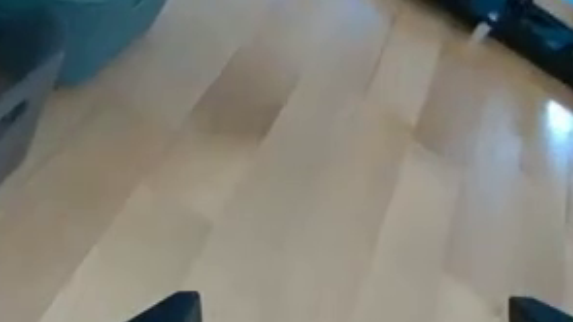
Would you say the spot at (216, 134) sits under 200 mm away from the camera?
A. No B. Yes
A
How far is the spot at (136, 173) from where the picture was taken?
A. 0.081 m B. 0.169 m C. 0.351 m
C
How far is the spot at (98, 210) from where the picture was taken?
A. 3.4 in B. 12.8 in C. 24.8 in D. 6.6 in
B
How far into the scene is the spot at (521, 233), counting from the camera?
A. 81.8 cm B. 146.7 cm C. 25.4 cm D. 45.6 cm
D
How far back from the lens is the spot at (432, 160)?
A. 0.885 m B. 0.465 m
B
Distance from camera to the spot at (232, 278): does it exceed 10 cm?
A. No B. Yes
B
